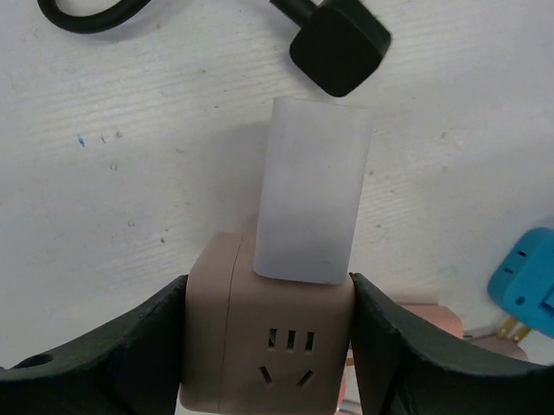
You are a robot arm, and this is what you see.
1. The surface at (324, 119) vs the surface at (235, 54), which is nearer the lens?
The surface at (324, 119).
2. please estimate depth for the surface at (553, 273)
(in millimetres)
204mm.
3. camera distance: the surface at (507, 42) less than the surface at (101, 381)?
No.
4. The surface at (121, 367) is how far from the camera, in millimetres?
79mm.
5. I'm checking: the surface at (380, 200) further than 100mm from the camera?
Yes.
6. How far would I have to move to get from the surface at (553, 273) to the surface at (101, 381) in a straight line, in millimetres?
235mm.
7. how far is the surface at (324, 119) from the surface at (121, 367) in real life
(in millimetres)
81mm.
